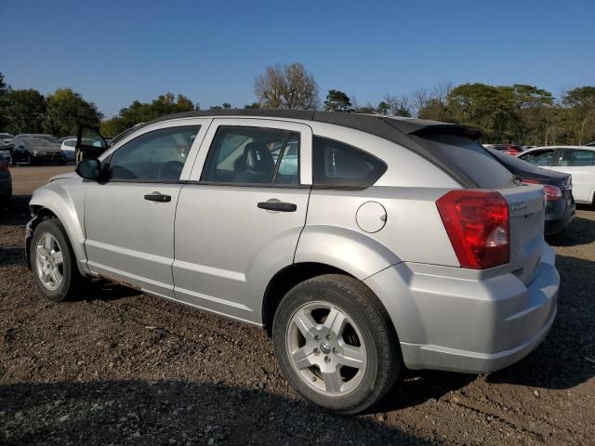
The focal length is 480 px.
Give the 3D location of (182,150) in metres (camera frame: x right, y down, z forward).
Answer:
(-0.86, -0.55, 3.60)

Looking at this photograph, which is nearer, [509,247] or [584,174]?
[509,247]

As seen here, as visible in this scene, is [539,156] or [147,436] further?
[539,156]

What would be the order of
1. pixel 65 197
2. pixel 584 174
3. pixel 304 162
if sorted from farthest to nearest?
pixel 584 174 → pixel 65 197 → pixel 304 162

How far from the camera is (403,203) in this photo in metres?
2.43

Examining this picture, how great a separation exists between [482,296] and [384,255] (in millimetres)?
503

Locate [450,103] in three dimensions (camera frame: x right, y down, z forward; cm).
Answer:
(1611, -1259, 5047)

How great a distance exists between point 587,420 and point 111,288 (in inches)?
165

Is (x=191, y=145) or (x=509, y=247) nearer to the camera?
(x=509, y=247)

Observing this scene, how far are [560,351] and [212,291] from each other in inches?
101

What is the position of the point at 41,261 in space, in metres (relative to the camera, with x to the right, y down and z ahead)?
(-2.44, 0.37, 4.57)

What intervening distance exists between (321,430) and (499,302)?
1156 millimetres

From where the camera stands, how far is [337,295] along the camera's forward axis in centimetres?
256

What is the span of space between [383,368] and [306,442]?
0.55 meters

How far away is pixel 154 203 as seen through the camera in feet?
11.4

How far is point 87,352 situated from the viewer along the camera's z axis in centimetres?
345

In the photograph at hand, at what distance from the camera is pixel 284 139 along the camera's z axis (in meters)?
3.04

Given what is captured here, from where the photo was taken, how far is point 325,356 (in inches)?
107

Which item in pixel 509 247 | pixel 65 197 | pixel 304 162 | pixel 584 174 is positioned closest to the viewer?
pixel 509 247

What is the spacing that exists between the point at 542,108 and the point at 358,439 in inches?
2272

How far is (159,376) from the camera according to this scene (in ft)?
10.2

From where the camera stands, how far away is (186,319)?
13.4 feet

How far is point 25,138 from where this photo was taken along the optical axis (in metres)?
25.1
